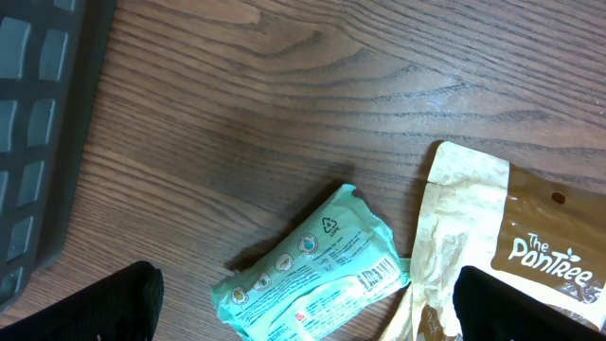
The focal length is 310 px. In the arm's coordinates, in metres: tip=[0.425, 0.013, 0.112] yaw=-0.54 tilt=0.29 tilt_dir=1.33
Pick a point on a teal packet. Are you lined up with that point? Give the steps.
Teal packet: pixel (333, 268)
Spot straight below the gripper: (318, 190)
Offset right in the picture ≈ 0.012 m
Offset up in the picture ≈ -0.044 m
Picture right, in the arm's axes = (cos(yaw), sin(yaw)) = (cos(-0.54), sin(-0.54)) = (0.858, -0.514)
Picture up, in the arm's axes = (-sin(yaw), cos(yaw)) = (0.514, 0.858)
Move = offset right × picture right + offset up × picture up = 0.012 × (0.858, -0.514) + (-0.044) × (0.514, 0.858) = (-0.012, -0.044) m
New position = tip + move = (0.425, 0.013) + (-0.012, -0.044) = (0.413, -0.031) m
Distance to move = √((-0.012)² + (-0.044)²) = 0.046 m
Lined up (within 0.02 m)? 0.046 ≥ 0.02, so no
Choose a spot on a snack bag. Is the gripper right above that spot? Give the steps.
Snack bag: pixel (512, 224)
Spot straight below the gripper: (318, 190)
Offset right in the picture ≈ 0.111 m
Offset up in the picture ≈ -0.009 m
Picture right, in the arm's axes = (cos(yaw), sin(yaw)) = (cos(-0.54), sin(-0.54)) = (0.858, -0.514)
Picture up, in the arm's axes = (-sin(yaw), cos(yaw)) = (0.514, 0.858)
Move = offset right × picture right + offset up × picture up = 0.111 × (0.858, -0.514) + (-0.009) × (0.514, 0.858) = (0.091, -0.065) m
New position = tip + move = (0.425, 0.013) + (0.091, -0.065) = (0.516, -0.052) m
Distance to move = √(0.091² + (-0.065)²) = 0.112 m
Lined up (within 0.02 m)? 0.112 ≥ 0.02, so no
